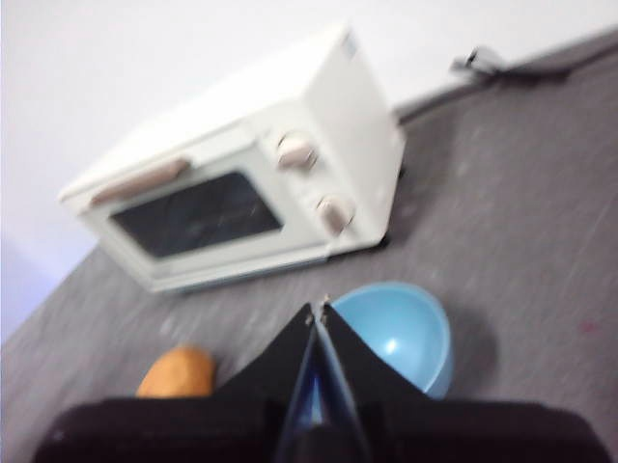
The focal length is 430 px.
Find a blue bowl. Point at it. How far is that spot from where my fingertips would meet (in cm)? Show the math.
Where the fingertips would meet: pixel (316, 313), depth ≈ 13.4 cm
Blue bowl: pixel (400, 320), depth ≈ 35.3 cm
Forward = object depth - fingertip depth = 35.3 - 13.4 = 21.9 cm
Right of the fingertips ≈ 6.8 cm
Down from the fingertips ≈ 4.8 cm
Distance = sqrt(forward^2 + right^2 + down^2) = sqrt(21.9^2 + 6.8^2 + 4.8^2) = 23.4 cm
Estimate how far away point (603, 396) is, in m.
0.267
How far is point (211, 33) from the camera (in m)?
0.777
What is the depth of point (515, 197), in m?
0.445
